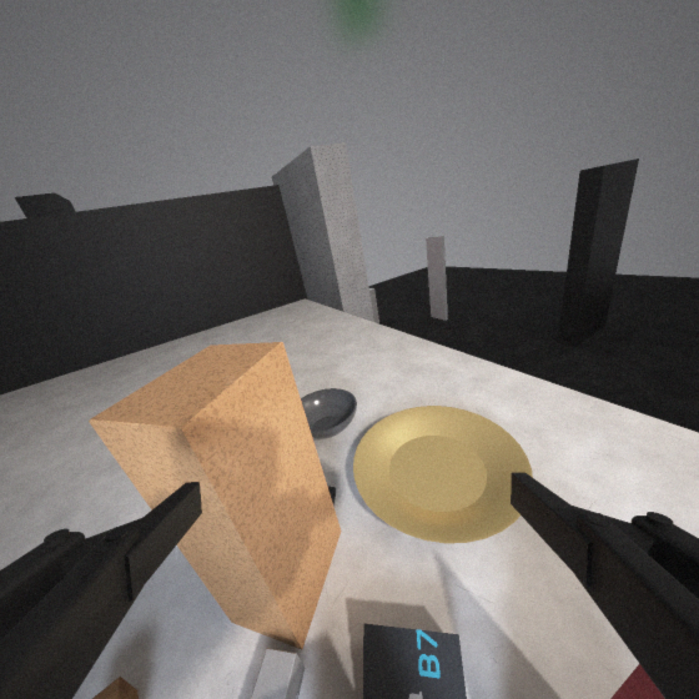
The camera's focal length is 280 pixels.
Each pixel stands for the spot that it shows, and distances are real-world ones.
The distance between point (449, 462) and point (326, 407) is 22 centimeters.
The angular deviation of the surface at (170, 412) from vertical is 90 deg.
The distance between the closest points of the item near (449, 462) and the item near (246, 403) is 3 centimeters.
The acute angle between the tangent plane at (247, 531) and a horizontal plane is 90 deg.
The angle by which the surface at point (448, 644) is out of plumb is 59 deg.
